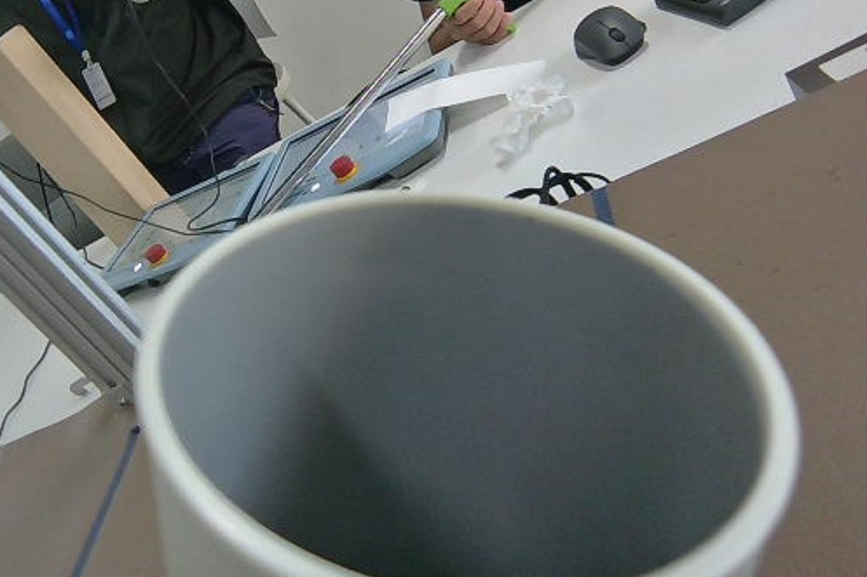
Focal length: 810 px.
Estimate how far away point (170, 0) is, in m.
1.632
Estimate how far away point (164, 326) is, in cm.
11.1
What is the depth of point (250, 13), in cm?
181.0
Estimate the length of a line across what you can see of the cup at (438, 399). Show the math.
Actual size ~ 8.1 cm
Edges: (138, 399), (792, 399)
Apparent size = 792 - 138 = 654 px
